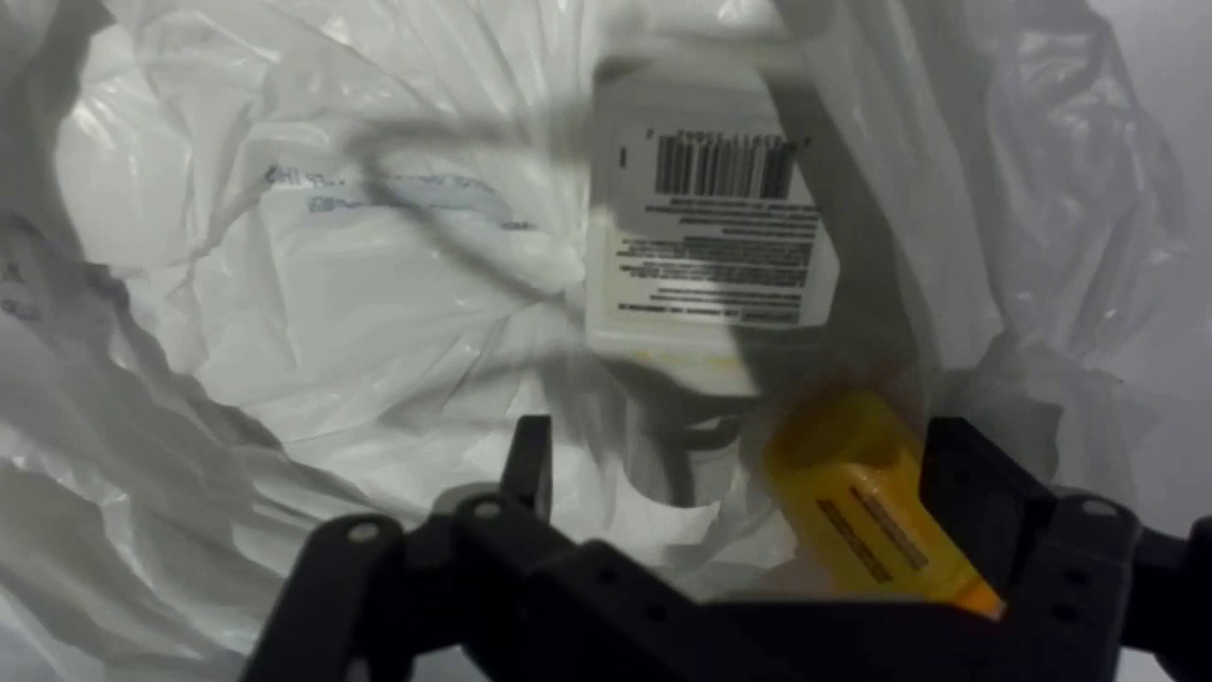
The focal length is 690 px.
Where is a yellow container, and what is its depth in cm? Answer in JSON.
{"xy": [844, 451], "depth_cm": 17.8}
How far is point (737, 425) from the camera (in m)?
0.18
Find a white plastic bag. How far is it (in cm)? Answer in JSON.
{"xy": [300, 164], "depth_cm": 17.2}
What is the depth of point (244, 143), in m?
0.17
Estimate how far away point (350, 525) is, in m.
0.11
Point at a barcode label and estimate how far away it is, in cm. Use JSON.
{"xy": [739, 169], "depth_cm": 13.7}
